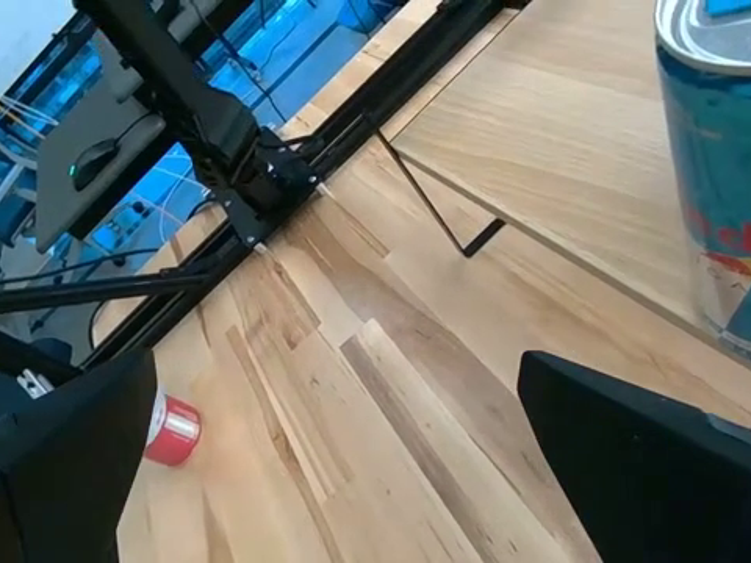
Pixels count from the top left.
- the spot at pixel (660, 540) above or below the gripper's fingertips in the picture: Below.
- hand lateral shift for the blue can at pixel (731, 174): 8.4 cm right.
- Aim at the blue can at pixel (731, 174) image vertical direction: Up.
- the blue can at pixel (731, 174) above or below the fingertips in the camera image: Above.
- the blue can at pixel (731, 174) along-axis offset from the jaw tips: 1.6 cm.
